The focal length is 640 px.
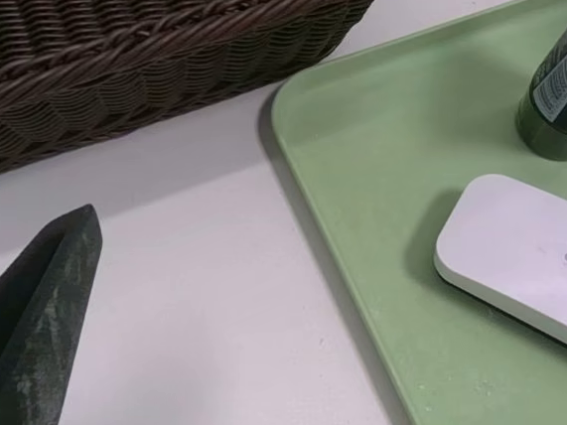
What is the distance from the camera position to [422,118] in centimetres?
36.7

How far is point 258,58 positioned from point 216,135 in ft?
0.173

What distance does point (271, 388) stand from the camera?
29.8 centimetres

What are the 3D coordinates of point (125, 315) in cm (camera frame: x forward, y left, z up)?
(31.7, 7.8, -5.1)

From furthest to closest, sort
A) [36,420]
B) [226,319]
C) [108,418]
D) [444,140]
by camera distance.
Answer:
[444,140], [226,319], [108,418], [36,420]

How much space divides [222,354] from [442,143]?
6.59 inches

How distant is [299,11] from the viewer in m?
0.284

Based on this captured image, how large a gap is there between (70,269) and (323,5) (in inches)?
8.44

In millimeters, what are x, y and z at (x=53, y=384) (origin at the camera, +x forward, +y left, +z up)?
(95, 35, -26)

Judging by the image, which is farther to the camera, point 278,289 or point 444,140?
point 444,140

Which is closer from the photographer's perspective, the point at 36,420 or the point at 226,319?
the point at 36,420

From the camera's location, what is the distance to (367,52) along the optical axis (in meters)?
0.376

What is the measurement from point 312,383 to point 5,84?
186 mm

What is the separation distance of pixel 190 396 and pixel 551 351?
0.174 m

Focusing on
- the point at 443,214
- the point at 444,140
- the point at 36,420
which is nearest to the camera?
the point at 36,420

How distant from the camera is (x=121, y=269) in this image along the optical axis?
0.328m

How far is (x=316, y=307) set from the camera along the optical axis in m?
0.317

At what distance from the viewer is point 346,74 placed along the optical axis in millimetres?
379

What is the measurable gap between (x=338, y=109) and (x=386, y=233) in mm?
82

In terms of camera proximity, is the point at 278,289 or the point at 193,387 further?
the point at 278,289

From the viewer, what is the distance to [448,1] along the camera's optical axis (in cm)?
41.1

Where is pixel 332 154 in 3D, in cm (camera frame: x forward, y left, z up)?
(35.6, -2.7, 3.1)

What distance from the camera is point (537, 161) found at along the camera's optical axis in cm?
35.2
